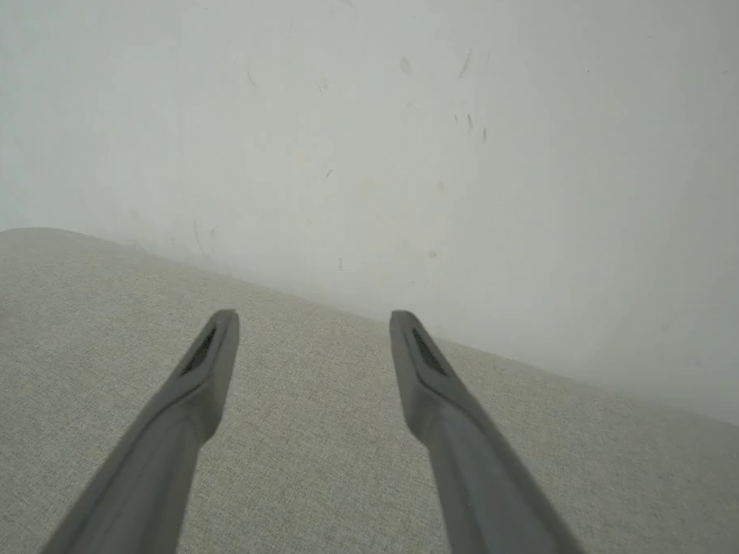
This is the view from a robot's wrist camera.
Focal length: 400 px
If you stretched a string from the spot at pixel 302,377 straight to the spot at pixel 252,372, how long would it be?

1.7 inches

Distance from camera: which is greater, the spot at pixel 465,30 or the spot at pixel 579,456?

the spot at pixel 465,30

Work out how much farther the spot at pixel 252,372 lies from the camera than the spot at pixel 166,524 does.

10.5 inches

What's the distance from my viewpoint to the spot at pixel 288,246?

23.3 inches

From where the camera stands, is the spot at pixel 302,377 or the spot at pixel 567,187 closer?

the spot at pixel 302,377

